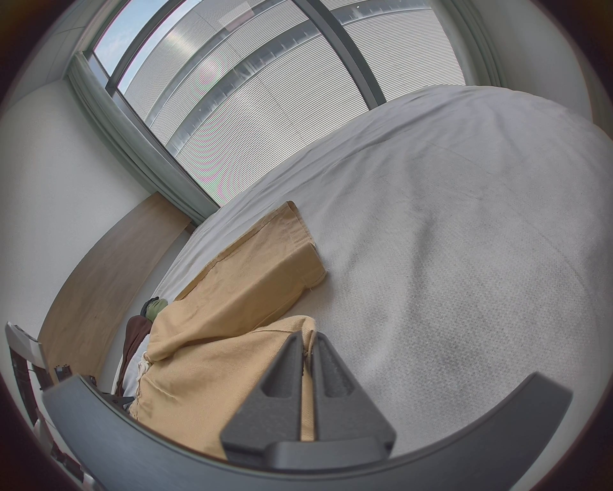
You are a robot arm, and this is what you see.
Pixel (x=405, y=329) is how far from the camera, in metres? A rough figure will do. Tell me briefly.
Pixel (x=405, y=329) appears at a camera distance of 0.09 m.
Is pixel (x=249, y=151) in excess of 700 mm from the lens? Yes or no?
Yes
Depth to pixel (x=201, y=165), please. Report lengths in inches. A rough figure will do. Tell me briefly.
Looking through the camera, pixel (x=201, y=165) is about 42 in away.
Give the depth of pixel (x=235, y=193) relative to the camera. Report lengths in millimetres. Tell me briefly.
The distance from the camera to pixel (x=235, y=193) is 1221 mm.
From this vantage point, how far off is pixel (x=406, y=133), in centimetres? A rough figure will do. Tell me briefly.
Looking through the camera, pixel (x=406, y=133) is about 28 cm away.
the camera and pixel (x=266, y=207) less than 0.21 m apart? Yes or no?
No
